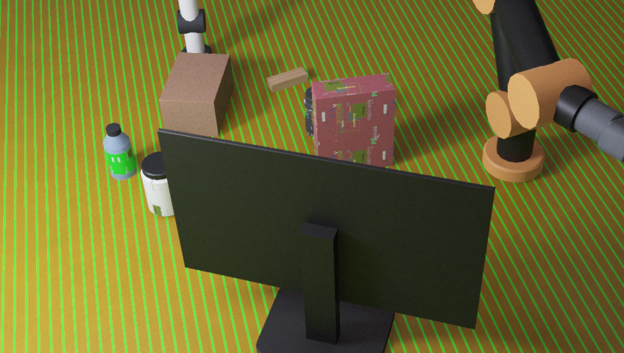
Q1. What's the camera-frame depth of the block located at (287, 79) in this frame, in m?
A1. 2.10 meters

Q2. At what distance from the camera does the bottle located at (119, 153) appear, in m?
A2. 1.85 meters

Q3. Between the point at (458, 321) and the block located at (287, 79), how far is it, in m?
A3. 0.84 meters

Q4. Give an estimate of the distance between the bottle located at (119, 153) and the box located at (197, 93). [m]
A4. 0.22 meters

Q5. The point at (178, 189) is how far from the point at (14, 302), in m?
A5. 0.46 meters

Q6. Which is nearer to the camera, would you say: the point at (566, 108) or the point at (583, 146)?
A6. the point at (566, 108)

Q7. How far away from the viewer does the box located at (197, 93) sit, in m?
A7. 1.95 meters

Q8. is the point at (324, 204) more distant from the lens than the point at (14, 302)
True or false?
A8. false

